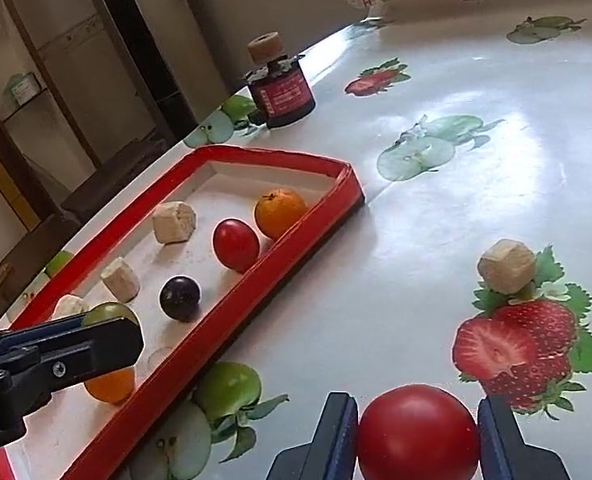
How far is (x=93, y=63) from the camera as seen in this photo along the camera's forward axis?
2.078 m

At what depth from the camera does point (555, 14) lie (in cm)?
49.0

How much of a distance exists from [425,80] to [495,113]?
11.9 cm

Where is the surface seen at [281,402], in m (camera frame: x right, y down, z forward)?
(-0.009, 0.079, 0.235)

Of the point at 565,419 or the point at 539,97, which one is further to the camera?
the point at 539,97

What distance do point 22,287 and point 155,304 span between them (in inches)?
63.59

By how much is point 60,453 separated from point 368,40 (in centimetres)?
58.3

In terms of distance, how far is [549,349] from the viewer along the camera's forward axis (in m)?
0.191

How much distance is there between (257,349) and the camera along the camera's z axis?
0.270 metres

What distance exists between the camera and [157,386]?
0.247 meters

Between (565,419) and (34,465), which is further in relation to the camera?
(34,465)

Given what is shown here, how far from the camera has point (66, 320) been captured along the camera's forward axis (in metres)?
0.205

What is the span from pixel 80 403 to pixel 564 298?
30.1 cm

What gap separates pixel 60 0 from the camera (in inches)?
74.98

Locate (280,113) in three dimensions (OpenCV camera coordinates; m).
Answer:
(-0.019, -0.127, 0.494)

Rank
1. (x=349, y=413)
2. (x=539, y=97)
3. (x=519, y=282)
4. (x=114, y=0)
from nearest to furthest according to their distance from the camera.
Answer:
(x=349, y=413) < (x=519, y=282) < (x=539, y=97) < (x=114, y=0)

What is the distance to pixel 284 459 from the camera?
0.096m

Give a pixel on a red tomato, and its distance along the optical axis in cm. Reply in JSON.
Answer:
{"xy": [418, 445], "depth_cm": 10.3}
